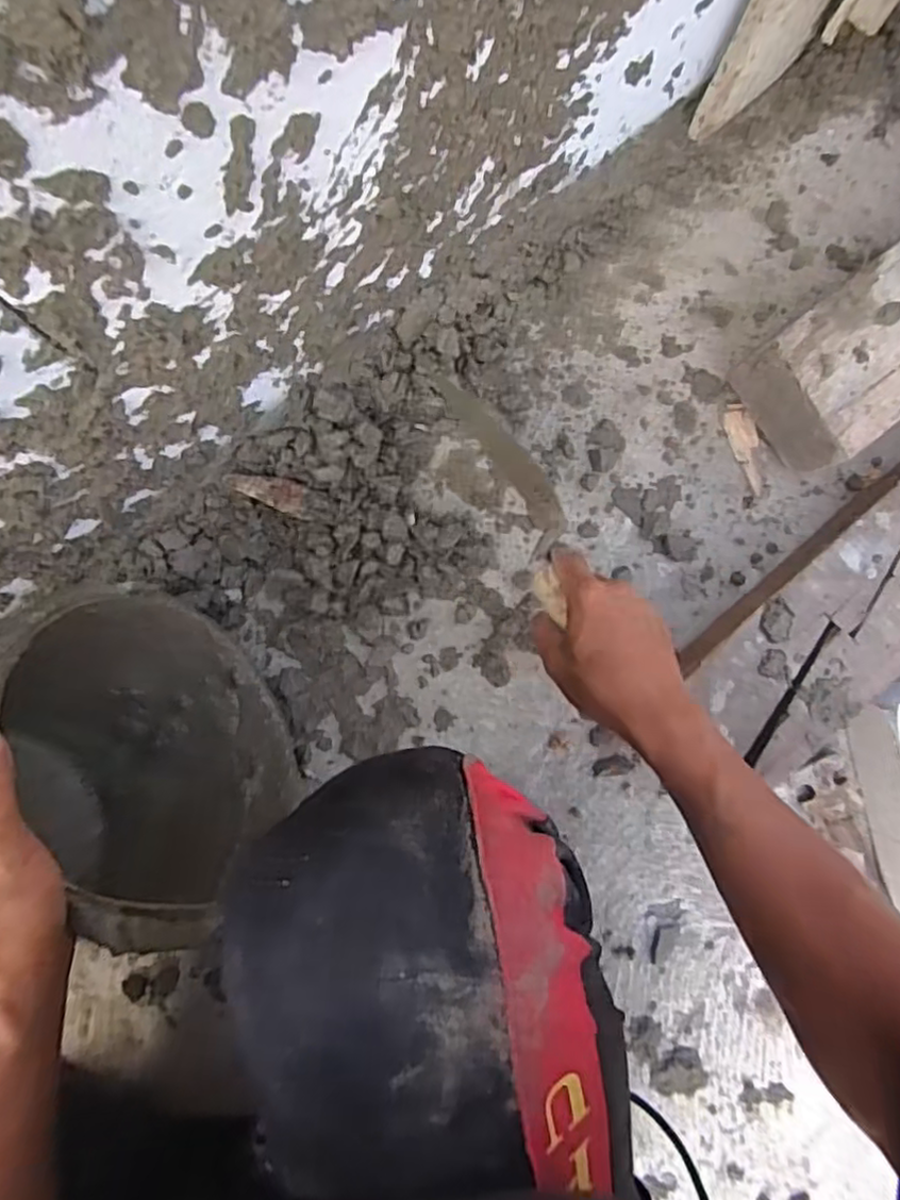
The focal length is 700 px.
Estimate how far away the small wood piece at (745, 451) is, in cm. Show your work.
Opposite edges: (726, 405), (762, 494)
Real size ≈ 9.1 cm
Size in the image = sqrt((762 - 726)^2 + (494 - 405)^2) = 96 px
Depth = focal length * real size / size in the image = 700 * 9.1 / 96 = 66.4 cm
